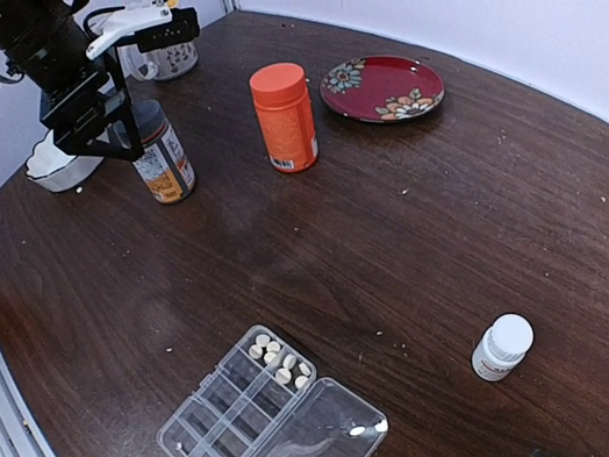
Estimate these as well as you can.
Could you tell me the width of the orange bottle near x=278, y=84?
Approximately 5.0 centimeters.

